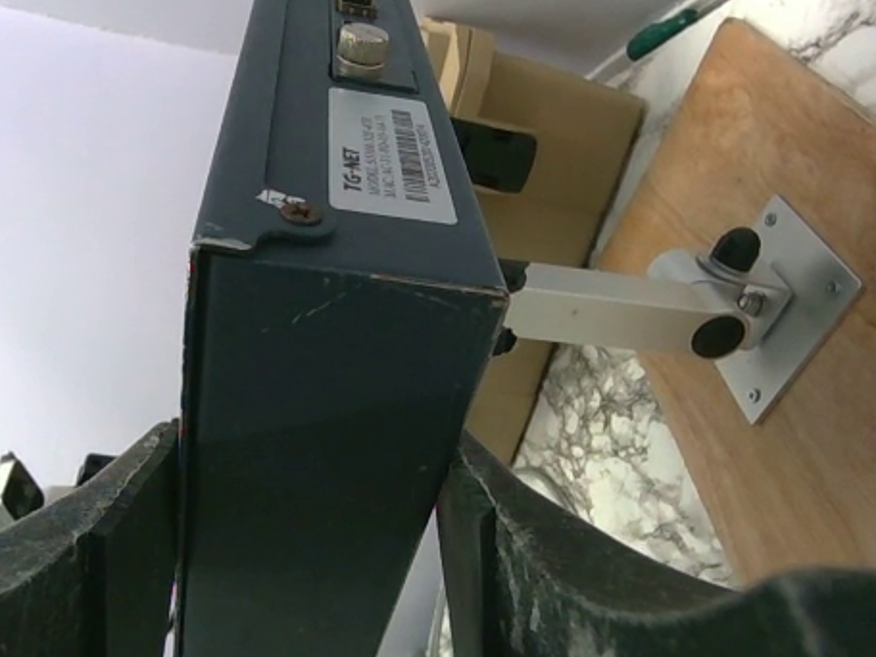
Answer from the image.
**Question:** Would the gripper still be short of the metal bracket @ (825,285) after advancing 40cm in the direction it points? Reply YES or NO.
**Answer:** NO

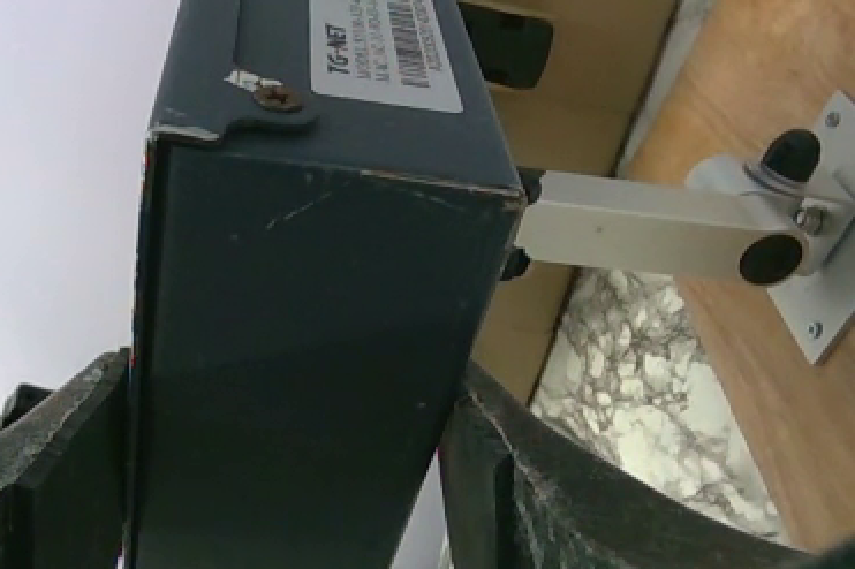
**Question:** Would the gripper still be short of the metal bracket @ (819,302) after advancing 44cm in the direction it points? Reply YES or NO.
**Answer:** NO

